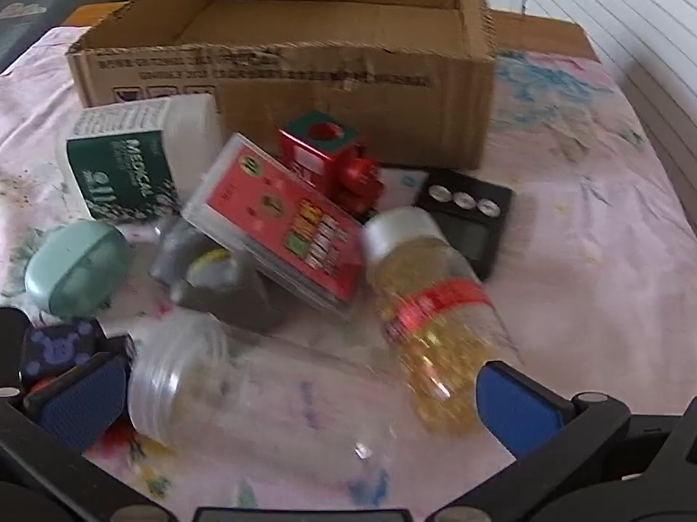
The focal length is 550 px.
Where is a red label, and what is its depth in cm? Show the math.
Position in the image: (453, 293)
Edge pixels: (388, 324), (480, 286)
Size in the image = sqrt((480 - 388)^2 + (324 - 286)^2) = 100 px
True size: about 3.9 cm
Depth = focal length * true size / size in the image = 550 * 3.9 / 100 = 21.4 cm
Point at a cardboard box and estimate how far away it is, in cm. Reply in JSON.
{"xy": [347, 14], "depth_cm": 46.6}
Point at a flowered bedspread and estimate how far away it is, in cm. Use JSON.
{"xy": [600, 289], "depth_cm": 24.8}
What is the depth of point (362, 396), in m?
0.222
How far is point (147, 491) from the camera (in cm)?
19.4
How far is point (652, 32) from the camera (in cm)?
46.5
